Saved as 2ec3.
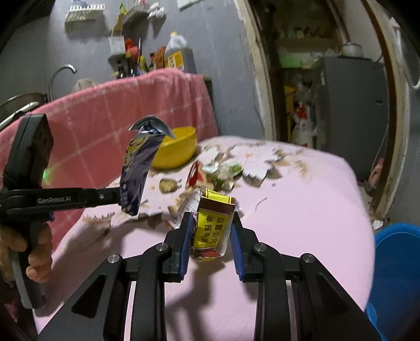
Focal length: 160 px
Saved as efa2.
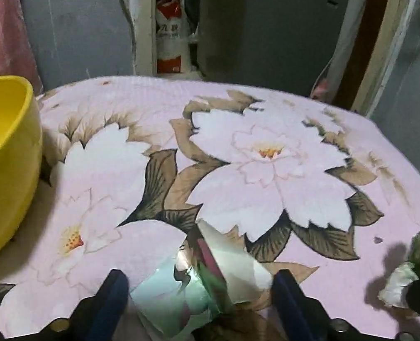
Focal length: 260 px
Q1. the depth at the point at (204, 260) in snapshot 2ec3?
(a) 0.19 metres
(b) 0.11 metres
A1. (b) 0.11 metres

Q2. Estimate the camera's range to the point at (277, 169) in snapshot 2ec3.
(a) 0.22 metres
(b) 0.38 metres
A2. (a) 0.22 metres

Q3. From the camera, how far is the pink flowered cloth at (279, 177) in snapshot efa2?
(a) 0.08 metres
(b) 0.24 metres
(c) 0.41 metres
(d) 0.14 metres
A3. (d) 0.14 metres

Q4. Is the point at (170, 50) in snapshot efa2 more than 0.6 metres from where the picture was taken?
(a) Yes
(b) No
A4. (a) Yes

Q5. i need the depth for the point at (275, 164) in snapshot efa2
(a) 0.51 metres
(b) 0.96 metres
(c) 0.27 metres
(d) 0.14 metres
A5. (d) 0.14 metres

